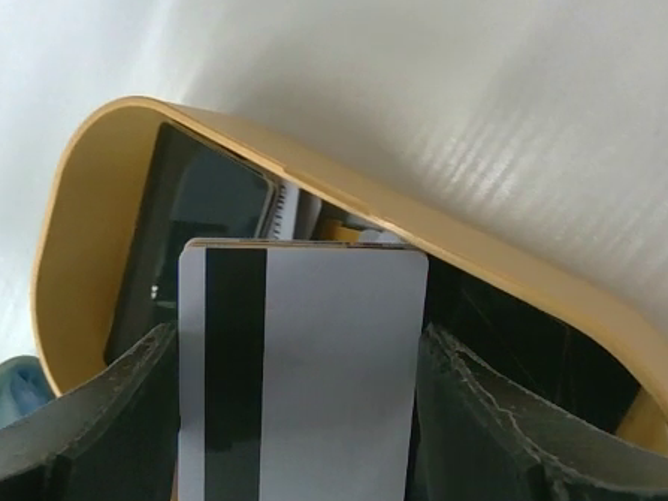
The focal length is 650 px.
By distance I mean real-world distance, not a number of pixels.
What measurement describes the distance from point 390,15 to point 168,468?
13.1cm

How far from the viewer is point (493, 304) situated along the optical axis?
14.2cm

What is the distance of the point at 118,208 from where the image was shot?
0.203 meters

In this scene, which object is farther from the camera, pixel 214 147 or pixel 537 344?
pixel 214 147

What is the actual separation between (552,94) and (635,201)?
32mm

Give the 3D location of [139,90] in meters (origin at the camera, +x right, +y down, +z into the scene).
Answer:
(-0.072, -0.059, 0.236)

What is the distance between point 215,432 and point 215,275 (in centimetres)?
3.6

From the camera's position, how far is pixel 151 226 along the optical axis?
19.7cm

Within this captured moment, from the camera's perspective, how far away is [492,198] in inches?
6.58

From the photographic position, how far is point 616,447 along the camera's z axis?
8.0 centimetres

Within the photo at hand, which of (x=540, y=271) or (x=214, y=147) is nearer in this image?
(x=540, y=271)

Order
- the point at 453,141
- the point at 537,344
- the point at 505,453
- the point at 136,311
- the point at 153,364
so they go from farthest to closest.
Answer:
the point at 136,311, the point at 453,141, the point at 537,344, the point at 153,364, the point at 505,453

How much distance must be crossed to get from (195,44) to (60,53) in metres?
0.077

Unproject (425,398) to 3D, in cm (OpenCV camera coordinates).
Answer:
(1.9, 3.0, 13.3)

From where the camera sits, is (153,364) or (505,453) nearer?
(505,453)

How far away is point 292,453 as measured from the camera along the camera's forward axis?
146mm

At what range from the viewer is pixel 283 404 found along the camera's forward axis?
0.143 meters

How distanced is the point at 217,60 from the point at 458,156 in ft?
0.302

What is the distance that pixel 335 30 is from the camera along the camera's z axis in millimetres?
190

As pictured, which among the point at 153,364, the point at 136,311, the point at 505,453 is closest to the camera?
the point at 505,453

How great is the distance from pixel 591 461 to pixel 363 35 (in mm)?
142

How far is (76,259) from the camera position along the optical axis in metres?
0.204

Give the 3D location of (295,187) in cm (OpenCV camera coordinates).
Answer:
(-1.0, -1.6, 16.2)
